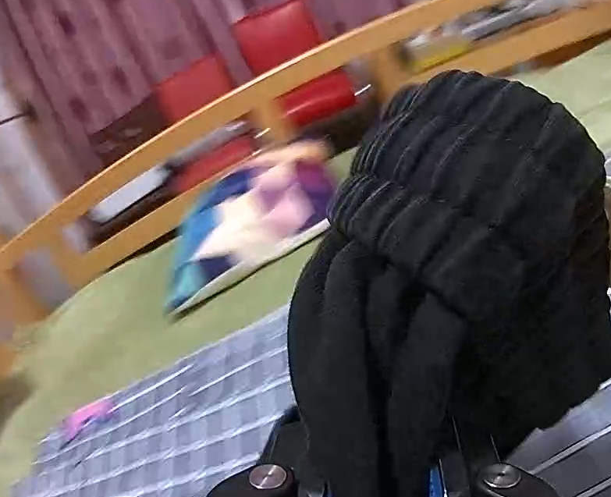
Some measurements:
[request] what depth is pixel x=172, y=129 at
[millimeters] Format: JSON
[reply] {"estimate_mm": 1022}
[request] Depth of the gathered waistband at x=477, y=197 from the viewer? [millimeters] Format: JSON
[reply] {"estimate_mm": 92}
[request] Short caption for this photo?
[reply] Gripper with black fabric above a bed
[request] Estimate the camera's range to pixel x=357, y=281. [millimeters] Format: JSON
[reply] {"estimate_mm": 99}
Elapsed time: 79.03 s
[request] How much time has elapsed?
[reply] 79.03 s
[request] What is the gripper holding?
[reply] It is holding a bunched piece of black fabric.
[request] Checking: how far is pixel x=160, y=461 from my camera right now? [millimeters] Format: JSON
[reply] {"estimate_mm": 464}
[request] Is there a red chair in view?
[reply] Yes, there is a red chair in the background.
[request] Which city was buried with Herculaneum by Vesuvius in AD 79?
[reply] Pompeii
